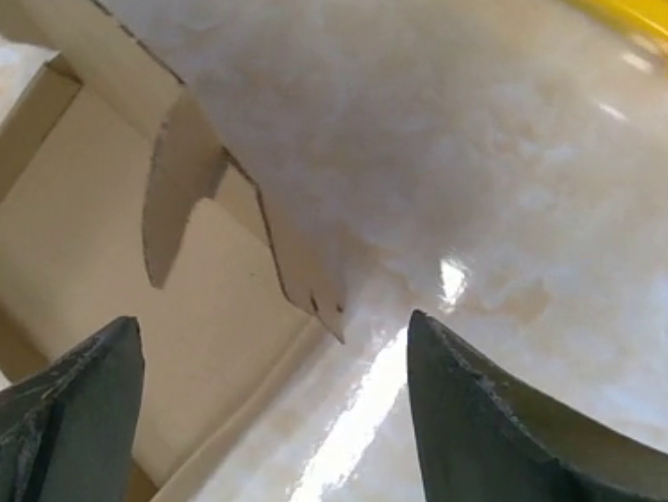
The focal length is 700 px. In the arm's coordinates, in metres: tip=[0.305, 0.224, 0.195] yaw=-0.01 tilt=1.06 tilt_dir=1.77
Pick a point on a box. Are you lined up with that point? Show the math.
Box: pixel (104, 193)
Spot straight below the gripper: (414, 337)
Offset right in the picture ≈ -0.167 m
Offset up in the picture ≈ 0.076 m
Picture right, in the arm's axes = (cos(yaw), sin(yaw)) = (cos(-0.01), sin(-0.01)) = (1.000, -0.010)
Picture up, in the arm's axes = (-sin(yaw), cos(yaw)) = (0.010, 1.000)
Move = offset right × picture right + offset up × picture up = -0.167 × (1.000, -0.010) + 0.076 × (0.010, 1.000) = (-0.166, 0.078) m
Target = tip + move = (0.305, 0.224) + (-0.166, 0.078) = (0.139, 0.302) m
Length of the move = √((-0.166)² + 0.078²) = 0.183 m
Lined up (within 0.02 m)? 0.183 ≥ 0.02, so no
